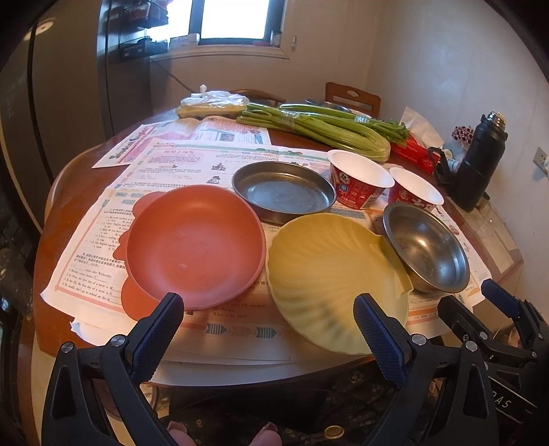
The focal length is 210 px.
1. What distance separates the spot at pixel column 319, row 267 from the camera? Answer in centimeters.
Around 21 centimeters
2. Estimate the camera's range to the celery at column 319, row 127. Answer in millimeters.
Around 443 millimeters
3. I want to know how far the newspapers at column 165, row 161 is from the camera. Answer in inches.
Around 13 inches
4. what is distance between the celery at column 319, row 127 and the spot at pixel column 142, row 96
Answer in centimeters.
Around 116 centimeters
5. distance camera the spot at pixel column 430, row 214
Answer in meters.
Around 0.25 meters
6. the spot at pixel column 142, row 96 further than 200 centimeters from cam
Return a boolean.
False
